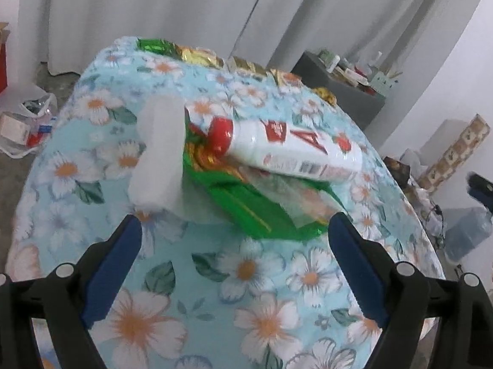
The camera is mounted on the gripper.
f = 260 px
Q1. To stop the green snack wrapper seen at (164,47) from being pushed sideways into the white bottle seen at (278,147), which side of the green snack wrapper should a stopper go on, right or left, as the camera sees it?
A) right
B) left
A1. A

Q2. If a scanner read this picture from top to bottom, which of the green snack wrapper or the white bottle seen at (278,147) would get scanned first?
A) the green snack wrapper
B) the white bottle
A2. A

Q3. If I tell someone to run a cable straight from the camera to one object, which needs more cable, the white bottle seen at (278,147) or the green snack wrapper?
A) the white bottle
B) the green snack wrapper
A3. B

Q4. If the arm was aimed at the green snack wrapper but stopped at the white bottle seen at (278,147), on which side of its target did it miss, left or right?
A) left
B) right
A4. B

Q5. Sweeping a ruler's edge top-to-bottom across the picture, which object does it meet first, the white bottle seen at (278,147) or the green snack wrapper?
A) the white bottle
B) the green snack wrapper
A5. B

